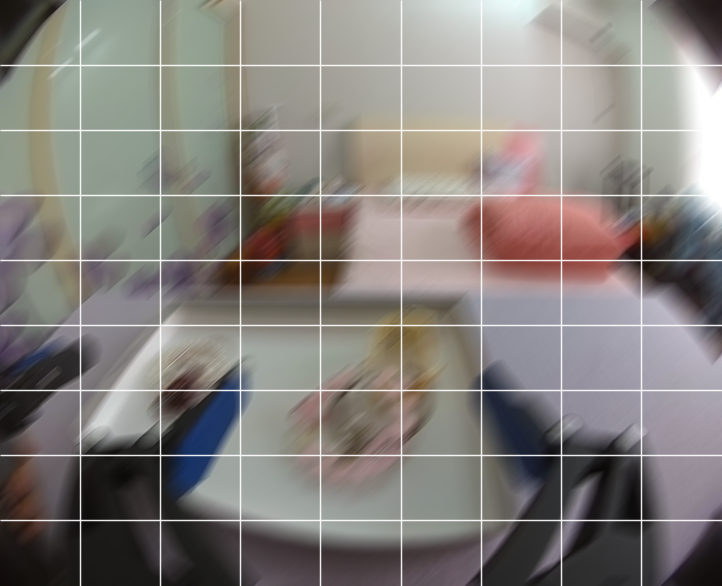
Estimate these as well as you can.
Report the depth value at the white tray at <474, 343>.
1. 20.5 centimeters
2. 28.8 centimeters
1
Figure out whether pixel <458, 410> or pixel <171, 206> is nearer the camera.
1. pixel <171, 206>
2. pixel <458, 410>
2
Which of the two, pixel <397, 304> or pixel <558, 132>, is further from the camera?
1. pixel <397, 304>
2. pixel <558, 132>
2
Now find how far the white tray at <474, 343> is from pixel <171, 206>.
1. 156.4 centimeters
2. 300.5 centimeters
1
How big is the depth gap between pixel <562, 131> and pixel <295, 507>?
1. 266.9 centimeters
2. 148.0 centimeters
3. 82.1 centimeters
2
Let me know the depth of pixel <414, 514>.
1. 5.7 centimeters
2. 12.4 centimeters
2
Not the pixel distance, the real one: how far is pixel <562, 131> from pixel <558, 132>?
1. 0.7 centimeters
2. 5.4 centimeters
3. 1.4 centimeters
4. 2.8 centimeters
2
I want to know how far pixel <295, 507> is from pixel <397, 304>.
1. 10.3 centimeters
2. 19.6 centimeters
2
